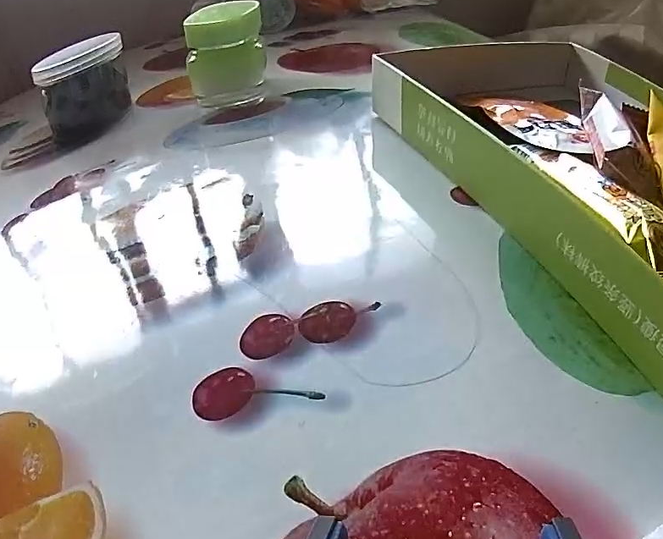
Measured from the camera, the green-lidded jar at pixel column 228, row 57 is 32 cm away.
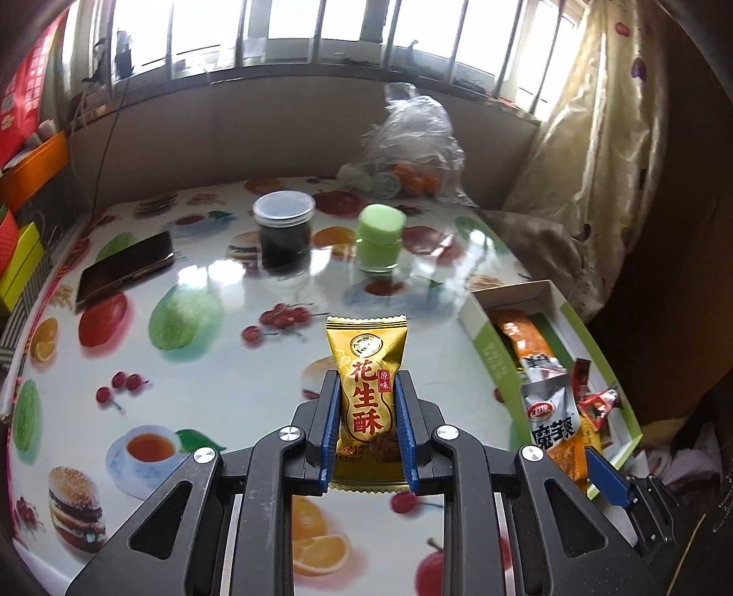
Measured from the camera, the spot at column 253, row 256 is 32 cm away.
